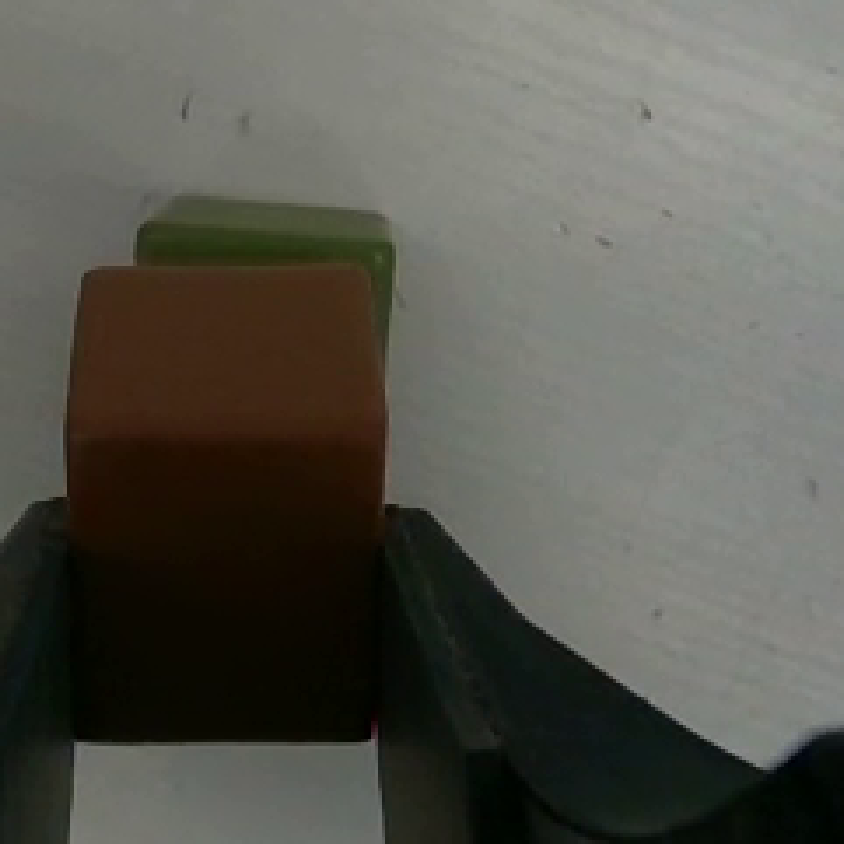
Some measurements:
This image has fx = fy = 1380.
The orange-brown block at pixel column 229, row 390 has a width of 2.9 cm.
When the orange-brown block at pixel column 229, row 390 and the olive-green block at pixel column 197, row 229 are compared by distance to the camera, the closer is the orange-brown block.
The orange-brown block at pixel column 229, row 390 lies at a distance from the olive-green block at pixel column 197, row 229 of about 3.6 cm.
